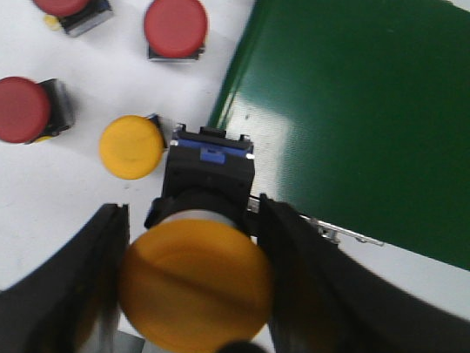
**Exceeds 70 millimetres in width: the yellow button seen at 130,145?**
no

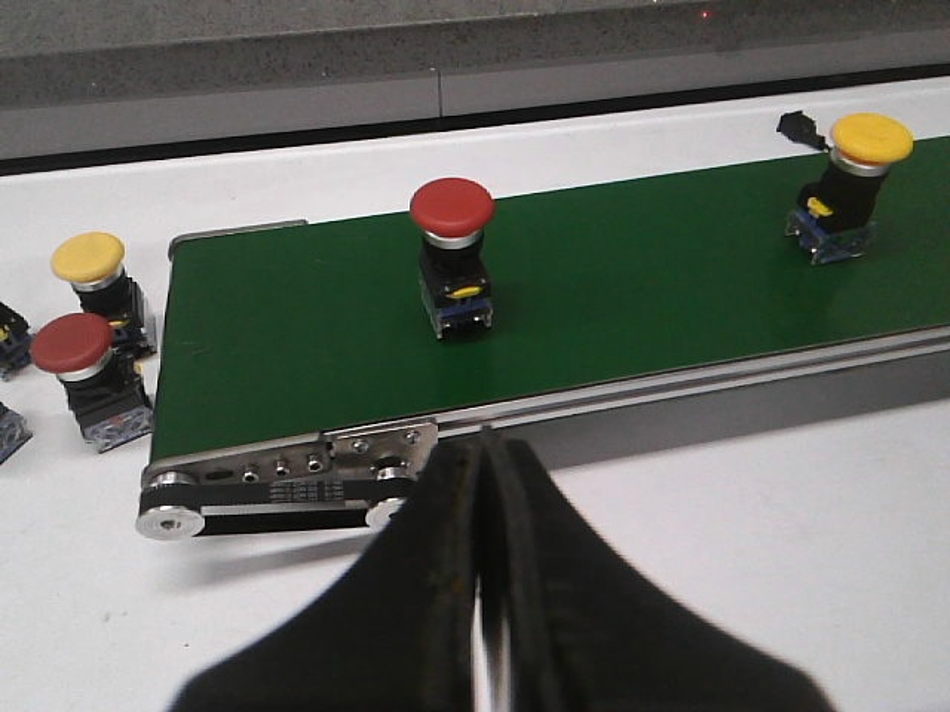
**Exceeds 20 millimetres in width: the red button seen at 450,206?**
yes

